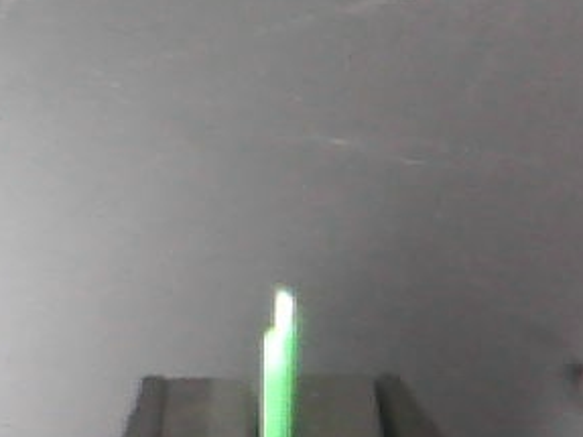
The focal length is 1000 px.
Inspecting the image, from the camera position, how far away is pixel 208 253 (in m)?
0.194

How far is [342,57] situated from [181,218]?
46 millimetres

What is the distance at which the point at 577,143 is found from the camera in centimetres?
18.6

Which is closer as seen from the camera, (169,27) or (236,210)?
(236,210)

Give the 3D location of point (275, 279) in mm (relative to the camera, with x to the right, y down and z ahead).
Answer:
(-3, 11, 189)

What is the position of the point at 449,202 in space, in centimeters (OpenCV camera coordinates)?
(2.9, -0.3, 18.7)

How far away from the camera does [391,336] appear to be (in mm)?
180

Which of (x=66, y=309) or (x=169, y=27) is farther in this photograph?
(x=169, y=27)

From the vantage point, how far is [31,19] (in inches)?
8.89

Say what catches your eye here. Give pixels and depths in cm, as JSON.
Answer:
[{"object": "green spoon", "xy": [277, 411], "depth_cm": 9.9}]

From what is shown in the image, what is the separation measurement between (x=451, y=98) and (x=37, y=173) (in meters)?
0.087

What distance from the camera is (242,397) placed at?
10.6 cm

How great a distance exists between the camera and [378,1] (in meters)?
0.208

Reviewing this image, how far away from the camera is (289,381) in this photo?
0.104 metres

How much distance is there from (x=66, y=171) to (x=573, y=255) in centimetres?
10.2

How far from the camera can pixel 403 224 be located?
187mm

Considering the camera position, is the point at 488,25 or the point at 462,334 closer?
the point at 462,334

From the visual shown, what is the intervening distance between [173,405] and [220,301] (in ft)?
0.276
